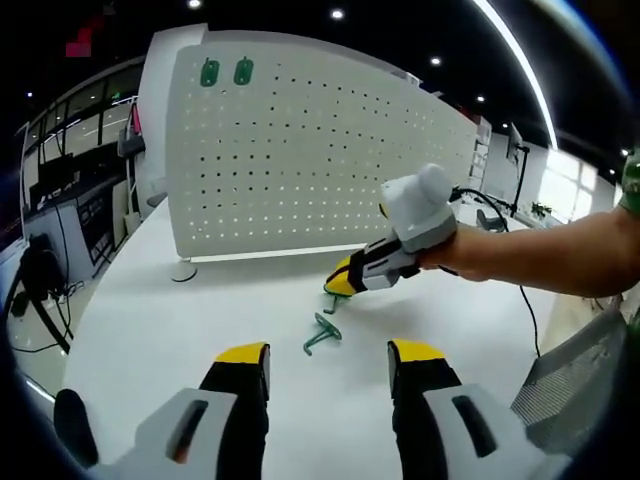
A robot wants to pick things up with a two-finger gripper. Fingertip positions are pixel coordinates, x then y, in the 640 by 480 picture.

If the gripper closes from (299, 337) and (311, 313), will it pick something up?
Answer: No

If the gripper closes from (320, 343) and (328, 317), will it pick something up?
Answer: Yes

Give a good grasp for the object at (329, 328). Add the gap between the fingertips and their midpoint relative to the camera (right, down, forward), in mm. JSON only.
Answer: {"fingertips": [[319, 347], [330, 315]], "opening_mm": 54, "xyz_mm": [0, 103, 241]}

